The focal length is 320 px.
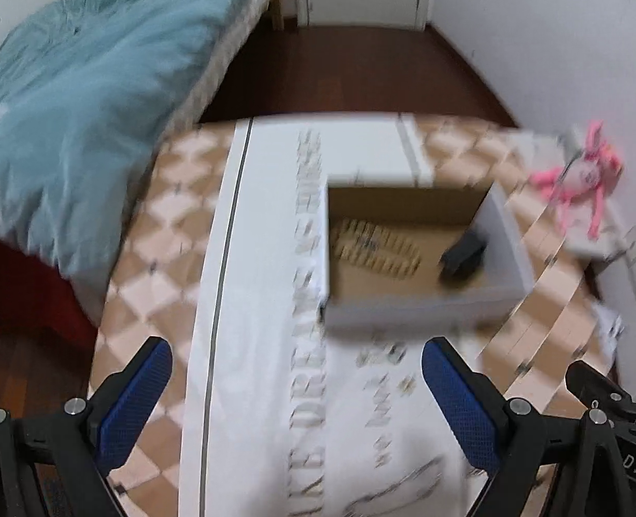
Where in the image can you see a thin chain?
[390,491]

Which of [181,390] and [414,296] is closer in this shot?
[181,390]

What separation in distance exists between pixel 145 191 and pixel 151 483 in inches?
13.97

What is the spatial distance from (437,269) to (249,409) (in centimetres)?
22.6

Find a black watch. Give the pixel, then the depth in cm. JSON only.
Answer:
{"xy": [463, 255], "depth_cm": 25.9}

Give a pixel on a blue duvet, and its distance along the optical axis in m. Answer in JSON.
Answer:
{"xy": [59, 128], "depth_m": 0.256}

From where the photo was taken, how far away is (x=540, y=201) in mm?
366

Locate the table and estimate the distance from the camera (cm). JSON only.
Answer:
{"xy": [168, 289], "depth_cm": 30.5}

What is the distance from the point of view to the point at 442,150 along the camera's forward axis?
0.414 meters

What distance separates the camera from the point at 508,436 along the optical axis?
0.201 ft

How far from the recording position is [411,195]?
0.299 m

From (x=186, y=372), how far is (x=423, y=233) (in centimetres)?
28.1

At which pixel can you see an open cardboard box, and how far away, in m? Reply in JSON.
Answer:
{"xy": [422, 304], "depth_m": 0.228}

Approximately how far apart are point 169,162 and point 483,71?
5.196 feet

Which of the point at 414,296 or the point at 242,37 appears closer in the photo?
the point at 414,296

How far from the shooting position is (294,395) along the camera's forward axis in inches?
10.01

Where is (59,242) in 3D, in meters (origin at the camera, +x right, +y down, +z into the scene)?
(-0.278, -0.015, 0.260)

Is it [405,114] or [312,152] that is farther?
[405,114]

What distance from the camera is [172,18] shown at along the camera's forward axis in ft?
1.621

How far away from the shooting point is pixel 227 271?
0.317m

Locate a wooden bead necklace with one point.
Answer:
(375, 248)

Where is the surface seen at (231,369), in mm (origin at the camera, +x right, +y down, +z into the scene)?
(-75, 100, 265)

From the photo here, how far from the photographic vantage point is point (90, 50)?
0.486 metres
